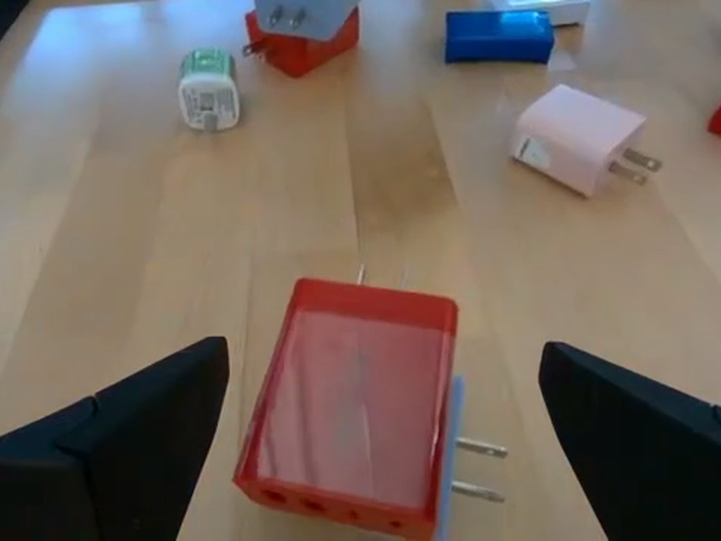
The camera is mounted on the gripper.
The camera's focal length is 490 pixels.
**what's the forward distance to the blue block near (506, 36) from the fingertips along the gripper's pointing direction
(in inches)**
approximately 8.6 in

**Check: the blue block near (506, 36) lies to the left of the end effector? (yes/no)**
no

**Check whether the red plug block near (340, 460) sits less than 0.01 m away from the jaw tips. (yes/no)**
no

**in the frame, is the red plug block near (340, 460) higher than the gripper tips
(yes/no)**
no

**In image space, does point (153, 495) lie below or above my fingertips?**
below

